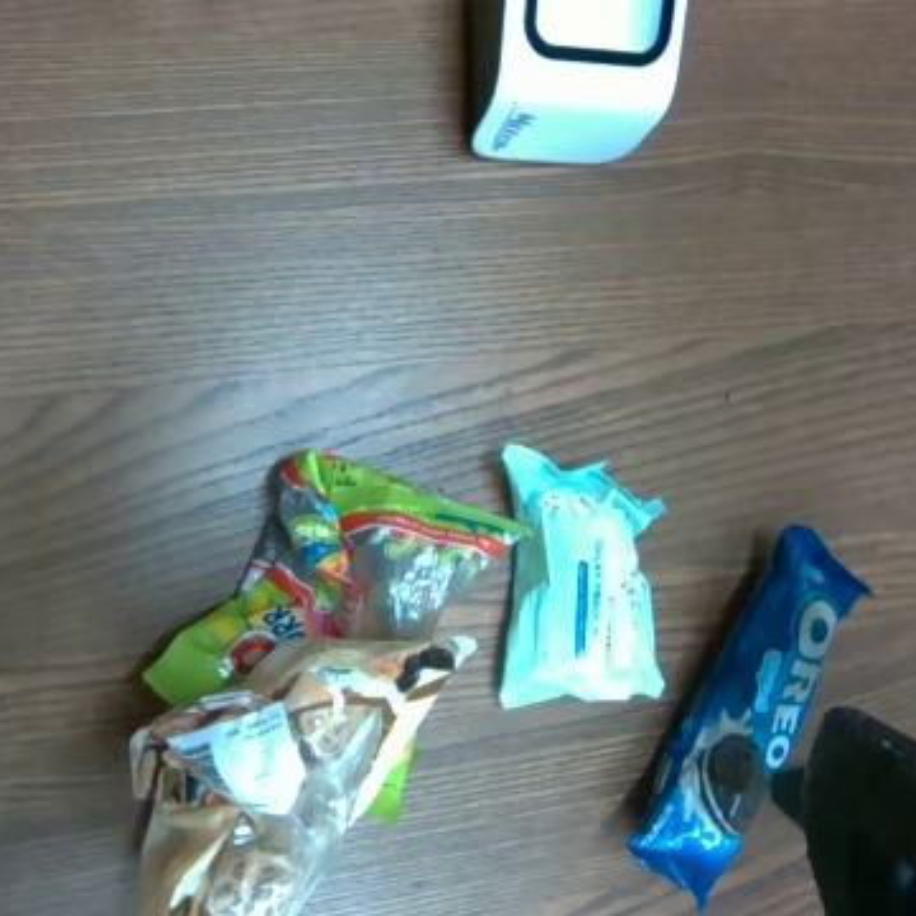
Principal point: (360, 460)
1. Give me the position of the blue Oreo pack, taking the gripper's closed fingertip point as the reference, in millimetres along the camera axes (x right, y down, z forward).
(189, 101, 311)
